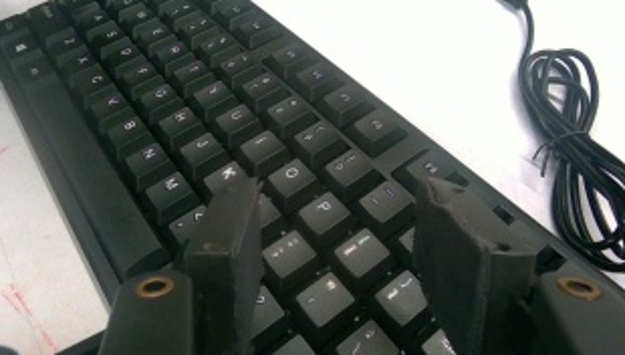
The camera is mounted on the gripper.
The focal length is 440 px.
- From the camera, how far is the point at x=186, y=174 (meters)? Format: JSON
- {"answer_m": 0.167}
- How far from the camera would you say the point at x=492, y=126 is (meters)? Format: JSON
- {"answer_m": 0.202}
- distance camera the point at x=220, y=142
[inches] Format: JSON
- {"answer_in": 7.0}
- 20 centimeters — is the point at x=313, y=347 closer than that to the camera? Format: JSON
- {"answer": true}
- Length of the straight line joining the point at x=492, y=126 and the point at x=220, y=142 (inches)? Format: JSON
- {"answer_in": 4.8}
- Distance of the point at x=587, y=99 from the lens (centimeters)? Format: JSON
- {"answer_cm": 19.8}
